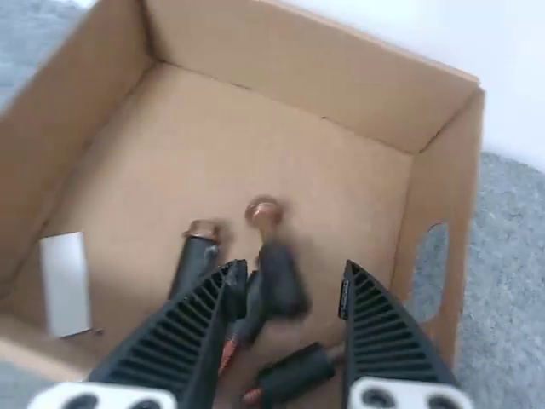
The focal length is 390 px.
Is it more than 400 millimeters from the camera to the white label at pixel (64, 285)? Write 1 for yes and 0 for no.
0
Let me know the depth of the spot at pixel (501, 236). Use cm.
23.6 centimeters, roughly.
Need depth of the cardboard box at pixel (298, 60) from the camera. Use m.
0.219 meters, roughly.
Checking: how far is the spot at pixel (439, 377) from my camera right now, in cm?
Close to 8.2 centimeters.
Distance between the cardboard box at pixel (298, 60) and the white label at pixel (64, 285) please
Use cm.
Just about 17.0 centimeters.
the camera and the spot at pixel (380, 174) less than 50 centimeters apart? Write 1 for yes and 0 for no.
1
